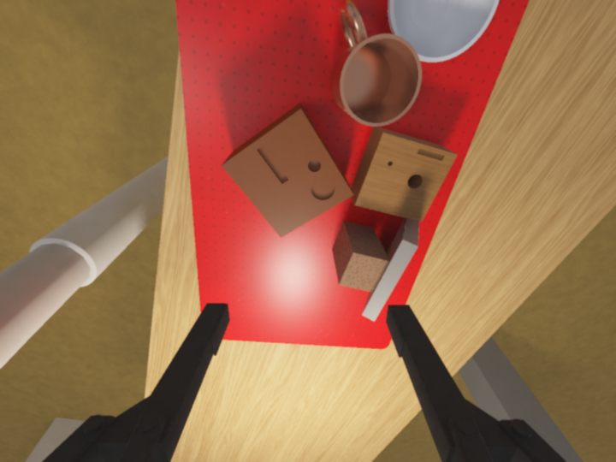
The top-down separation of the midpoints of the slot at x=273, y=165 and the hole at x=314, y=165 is 45 mm.
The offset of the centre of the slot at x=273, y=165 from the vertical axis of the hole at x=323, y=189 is 62 mm.
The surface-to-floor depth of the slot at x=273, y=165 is 4 mm.
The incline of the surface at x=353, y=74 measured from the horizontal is 0°.
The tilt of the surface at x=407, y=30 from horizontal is 33°.
